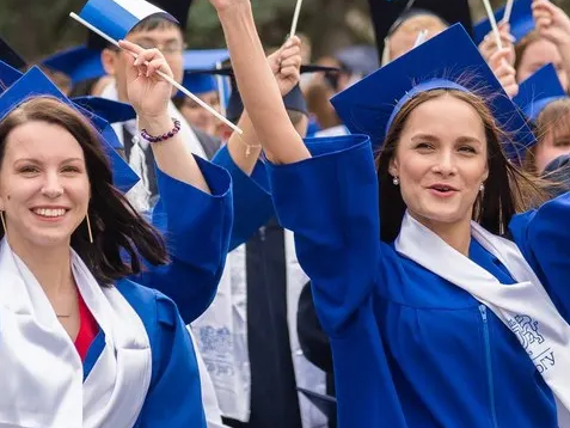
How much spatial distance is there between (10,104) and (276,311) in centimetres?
345

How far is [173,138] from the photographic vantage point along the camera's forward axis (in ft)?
20.8

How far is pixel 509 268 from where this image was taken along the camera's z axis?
570 centimetres

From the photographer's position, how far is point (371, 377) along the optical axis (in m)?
5.46

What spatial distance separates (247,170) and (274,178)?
159 cm

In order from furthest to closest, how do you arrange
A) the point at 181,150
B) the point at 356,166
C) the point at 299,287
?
the point at 299,287
the point at 181,150
the point at 356,166

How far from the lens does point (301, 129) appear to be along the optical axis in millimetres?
9009

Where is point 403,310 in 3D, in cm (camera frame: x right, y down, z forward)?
(30, 25, 553)

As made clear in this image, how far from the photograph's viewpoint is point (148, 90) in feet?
20.6

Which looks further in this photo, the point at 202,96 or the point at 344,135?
the point at 202,96

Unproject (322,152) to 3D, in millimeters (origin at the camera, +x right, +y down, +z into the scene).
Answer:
(92, -153, 5361)

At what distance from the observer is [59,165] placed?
5445 millimetres

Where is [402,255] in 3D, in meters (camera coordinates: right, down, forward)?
(0.31, 0.11, 5.65)

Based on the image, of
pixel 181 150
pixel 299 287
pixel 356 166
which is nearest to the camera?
pixel 356 166

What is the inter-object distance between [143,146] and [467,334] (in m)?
2.26

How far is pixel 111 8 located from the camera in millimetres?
6720

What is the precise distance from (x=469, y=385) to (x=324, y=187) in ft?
2.06

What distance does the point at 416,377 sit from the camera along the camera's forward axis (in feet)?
17.9

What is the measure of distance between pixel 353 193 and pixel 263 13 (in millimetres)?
17125

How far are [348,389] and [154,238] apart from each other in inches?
27.3

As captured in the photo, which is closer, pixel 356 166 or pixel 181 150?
pixel 356 166

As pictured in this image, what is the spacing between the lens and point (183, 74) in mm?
10029
